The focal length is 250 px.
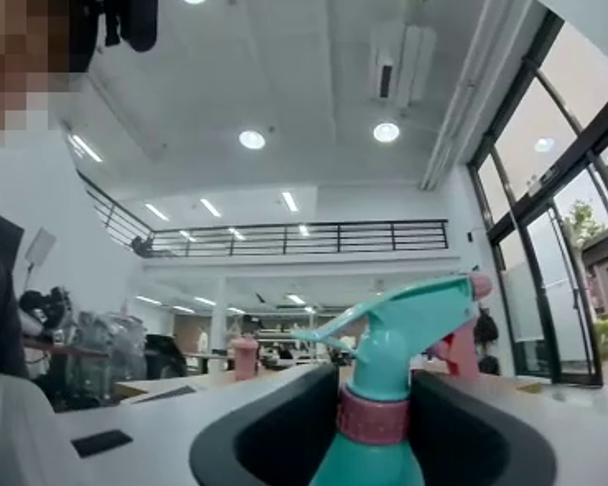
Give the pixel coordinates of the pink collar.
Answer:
(379, 419)

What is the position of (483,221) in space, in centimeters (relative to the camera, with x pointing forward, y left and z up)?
(359.1, -309.7, 39.7)

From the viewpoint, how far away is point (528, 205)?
7.766 feet

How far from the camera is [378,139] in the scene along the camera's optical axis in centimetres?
450.5

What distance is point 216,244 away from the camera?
6.197 meters

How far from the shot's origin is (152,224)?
6.886 meters

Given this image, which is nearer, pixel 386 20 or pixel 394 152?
pixel 386 20

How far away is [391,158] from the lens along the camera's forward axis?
511.7 centimetres

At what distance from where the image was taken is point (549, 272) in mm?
2103

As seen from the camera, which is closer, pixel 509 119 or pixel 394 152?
pixel 509 119

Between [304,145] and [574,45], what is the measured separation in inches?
191.50

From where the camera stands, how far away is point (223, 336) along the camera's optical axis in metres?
5.098

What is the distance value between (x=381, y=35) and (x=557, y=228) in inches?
143.65

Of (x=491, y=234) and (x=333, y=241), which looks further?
(x=333, y=241)

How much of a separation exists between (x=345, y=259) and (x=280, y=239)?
1.537 metres

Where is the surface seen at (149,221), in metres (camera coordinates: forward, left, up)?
(6.879, 4.364, 0.584)

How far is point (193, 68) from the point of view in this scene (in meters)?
3.902

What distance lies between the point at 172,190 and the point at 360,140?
499.1 centimetres
